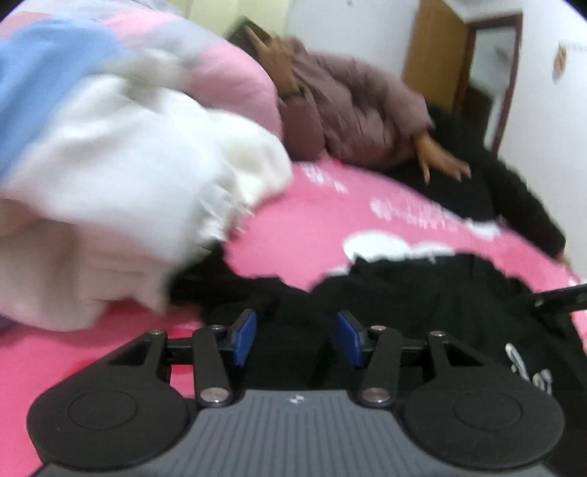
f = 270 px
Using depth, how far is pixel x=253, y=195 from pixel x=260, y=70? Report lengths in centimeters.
30.9 cm.
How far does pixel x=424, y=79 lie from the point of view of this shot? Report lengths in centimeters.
163.3 cm.
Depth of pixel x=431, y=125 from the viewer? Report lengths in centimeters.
59.2 cm.
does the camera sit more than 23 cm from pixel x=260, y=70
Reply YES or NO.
YES.
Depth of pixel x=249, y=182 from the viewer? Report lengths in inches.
13.3 in.
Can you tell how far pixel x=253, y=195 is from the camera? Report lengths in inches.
13.5 in.
